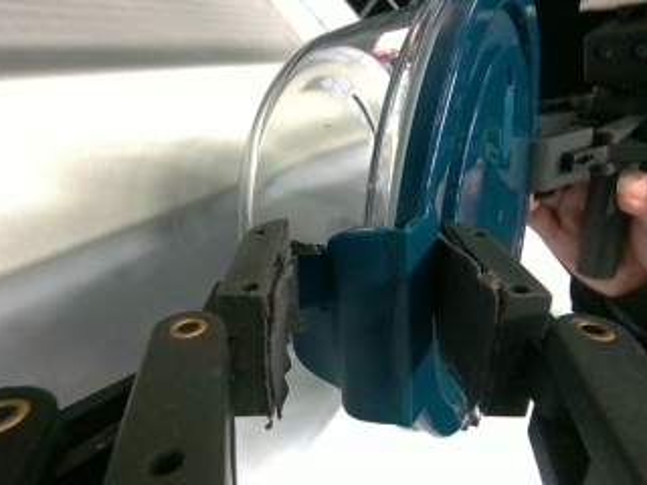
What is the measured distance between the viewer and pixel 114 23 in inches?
9.29

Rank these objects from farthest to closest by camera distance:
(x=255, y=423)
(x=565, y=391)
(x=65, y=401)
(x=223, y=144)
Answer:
(x=223, y=144)
(x=255, y=423)
(x=65, y=401)
(x=565, y=391)

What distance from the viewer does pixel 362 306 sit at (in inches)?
3.66

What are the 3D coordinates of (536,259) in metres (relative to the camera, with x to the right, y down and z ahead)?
(0.231, 0.019, 0.474)

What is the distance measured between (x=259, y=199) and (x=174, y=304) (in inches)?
2.79

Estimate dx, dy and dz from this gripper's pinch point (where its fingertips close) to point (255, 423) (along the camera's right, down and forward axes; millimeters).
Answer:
(-38, 67, 67)

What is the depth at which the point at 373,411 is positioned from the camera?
0.10 m

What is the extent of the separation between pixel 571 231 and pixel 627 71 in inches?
3.83

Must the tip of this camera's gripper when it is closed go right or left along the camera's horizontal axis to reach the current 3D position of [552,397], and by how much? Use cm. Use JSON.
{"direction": "right", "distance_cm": 2.6}

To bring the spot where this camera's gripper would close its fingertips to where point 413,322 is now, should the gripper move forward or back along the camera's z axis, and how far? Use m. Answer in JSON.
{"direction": "back", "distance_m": 0.021}

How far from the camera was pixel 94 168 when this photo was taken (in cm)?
18.2

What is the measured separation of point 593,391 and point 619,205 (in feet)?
0.70

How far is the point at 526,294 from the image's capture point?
0.07 meters

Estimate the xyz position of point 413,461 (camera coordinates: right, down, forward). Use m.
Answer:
(0.045, 0.111, 0.221)

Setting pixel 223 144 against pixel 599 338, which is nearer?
pixel 599 338

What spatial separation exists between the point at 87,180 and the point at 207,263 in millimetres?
62

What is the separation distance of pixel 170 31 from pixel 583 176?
24.3 centimetres

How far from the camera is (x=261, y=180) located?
0.15 metres

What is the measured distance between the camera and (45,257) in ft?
0.51

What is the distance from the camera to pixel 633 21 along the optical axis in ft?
0.77

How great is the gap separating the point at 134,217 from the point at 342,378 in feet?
0.41

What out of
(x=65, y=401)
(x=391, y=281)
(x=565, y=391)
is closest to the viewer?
(x=565, y=391)

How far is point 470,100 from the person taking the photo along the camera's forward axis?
0.12 meters

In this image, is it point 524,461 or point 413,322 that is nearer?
point 413,322

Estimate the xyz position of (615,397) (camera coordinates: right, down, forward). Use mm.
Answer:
(36, 19, 54)

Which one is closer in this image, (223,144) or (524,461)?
(223,144)

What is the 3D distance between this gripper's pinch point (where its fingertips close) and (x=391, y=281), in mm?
24
